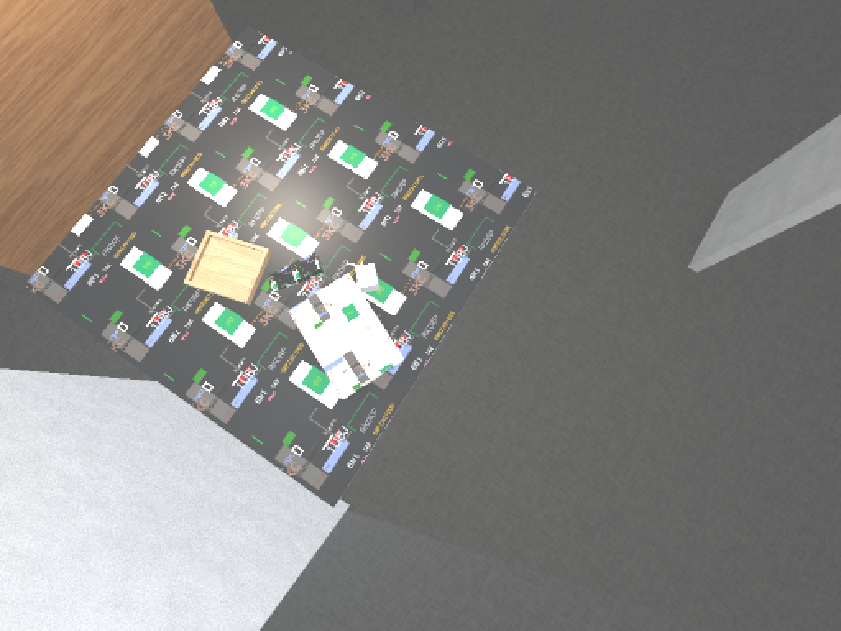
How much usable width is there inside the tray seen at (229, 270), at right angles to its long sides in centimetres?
11.5

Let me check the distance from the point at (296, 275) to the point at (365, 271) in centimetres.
15.9

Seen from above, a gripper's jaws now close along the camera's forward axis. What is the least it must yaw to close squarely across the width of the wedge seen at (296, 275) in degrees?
20

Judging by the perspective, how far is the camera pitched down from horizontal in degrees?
78

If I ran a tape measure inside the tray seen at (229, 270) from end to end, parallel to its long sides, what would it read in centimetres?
13.4

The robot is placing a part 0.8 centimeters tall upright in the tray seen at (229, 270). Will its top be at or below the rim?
yes

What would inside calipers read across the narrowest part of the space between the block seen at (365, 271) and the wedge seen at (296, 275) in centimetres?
7.6

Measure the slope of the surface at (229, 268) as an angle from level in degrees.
0

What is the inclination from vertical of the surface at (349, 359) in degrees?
90

